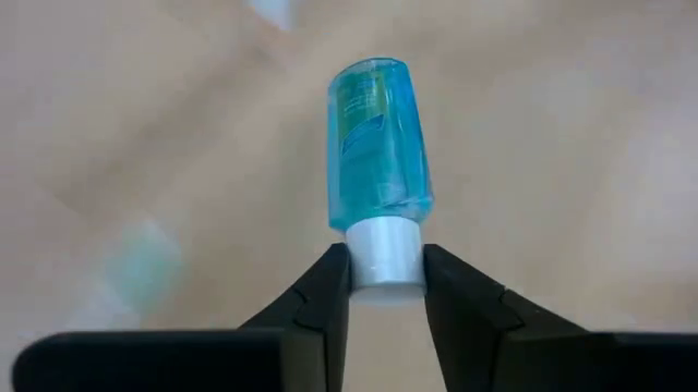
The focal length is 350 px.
**Question:** Would a 2 centimeters slot accommodate the little blue bottle located at x=378, y=185 widthwise?
**Answer:** no

**Question:** What depth does the camera see the little blue bottle located at x=378, y=185 at in centimetres? Tell me briefly.
**Answer:** The little blue bottle located at x=378, y=185 sits 10.0 centimeters from the camera.

